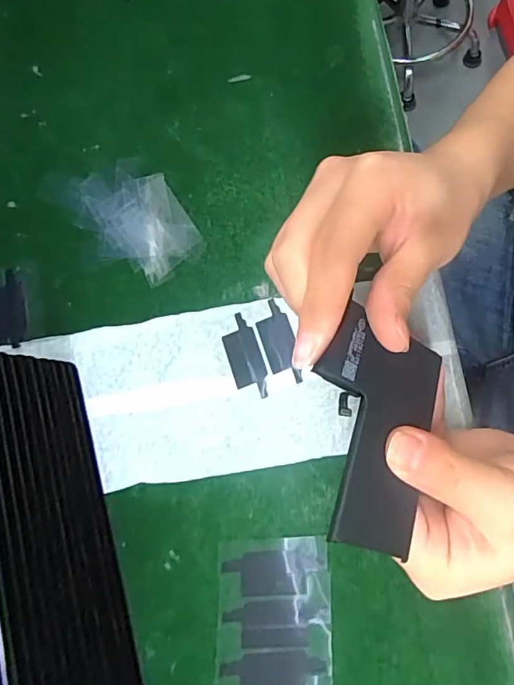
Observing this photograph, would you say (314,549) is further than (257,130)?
No

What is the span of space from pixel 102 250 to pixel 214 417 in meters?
0.128

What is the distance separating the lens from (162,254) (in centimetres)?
31.1

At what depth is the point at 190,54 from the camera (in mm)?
327

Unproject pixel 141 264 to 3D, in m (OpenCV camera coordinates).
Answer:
(-0.067, -0.053, 0.314)

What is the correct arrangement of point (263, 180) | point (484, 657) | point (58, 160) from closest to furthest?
point (484, 657)
point (263, 180)
point (58, 160)

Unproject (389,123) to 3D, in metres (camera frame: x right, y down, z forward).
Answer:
(0.087, -0.147, 0.284)

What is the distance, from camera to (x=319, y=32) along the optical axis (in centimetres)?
30.5

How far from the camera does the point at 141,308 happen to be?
1.016 feet

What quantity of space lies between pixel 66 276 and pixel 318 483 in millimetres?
196

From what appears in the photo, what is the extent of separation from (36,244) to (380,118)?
0.235 metres

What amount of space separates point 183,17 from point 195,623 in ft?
1.242

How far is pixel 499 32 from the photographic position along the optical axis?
990mm

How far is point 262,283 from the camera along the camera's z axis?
0.293 metres

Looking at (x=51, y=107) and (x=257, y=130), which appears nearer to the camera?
(x=257, y=130)

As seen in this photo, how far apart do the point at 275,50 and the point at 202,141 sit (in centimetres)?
8.6

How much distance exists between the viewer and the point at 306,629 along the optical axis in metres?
0.265

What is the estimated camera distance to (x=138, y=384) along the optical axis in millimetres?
304

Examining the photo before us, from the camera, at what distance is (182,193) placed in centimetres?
31.5

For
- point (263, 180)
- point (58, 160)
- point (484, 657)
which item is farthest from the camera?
point (58, 160)

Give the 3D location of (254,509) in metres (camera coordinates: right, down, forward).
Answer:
(0.004, 0.081, 0.277)

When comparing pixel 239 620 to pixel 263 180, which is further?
pixel 263 180

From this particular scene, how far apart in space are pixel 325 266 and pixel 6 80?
1.051 ft
